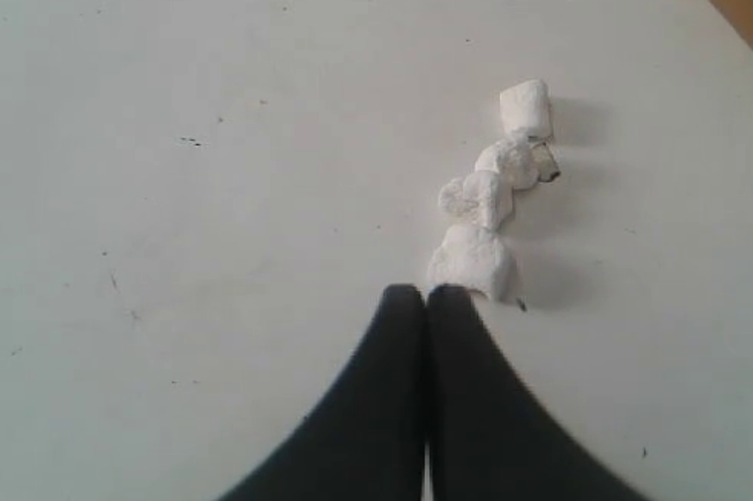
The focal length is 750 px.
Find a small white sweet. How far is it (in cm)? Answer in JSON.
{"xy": [473, 258], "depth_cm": 26.0}
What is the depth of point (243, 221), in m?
0.28
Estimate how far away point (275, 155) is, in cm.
30.5
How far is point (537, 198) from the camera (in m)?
0.30
